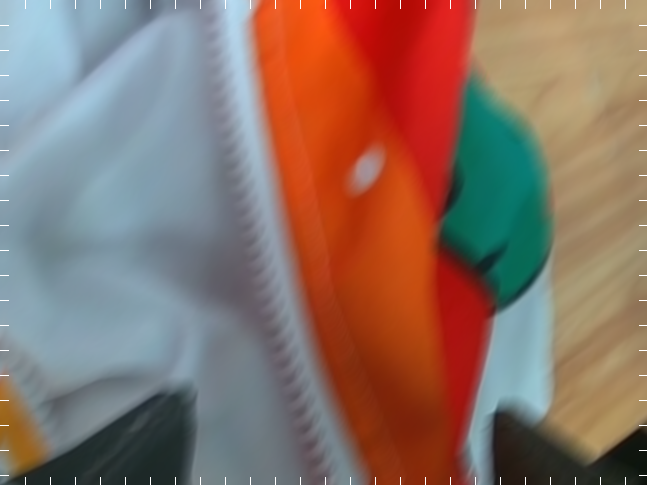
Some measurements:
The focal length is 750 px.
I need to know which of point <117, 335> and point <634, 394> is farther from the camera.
Point <634, 394>
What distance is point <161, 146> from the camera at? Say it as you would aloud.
Eighteen centimetres
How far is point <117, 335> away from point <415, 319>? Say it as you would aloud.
Seven centimetres
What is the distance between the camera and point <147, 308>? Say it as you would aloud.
Seventeen centimetres
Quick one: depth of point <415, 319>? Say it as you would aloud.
Fifteen centimetres
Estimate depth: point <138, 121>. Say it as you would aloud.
Seventeen centimetres
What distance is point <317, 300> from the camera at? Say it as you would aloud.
Fifteen centimetres
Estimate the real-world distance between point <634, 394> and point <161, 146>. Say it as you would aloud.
Twenty-eight centimetres
